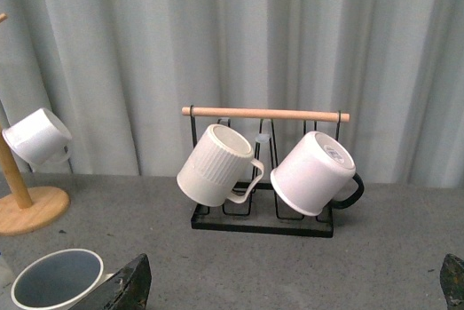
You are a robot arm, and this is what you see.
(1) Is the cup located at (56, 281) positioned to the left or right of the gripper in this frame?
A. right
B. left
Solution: B
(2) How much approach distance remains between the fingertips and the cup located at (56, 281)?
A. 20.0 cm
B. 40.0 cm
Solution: A
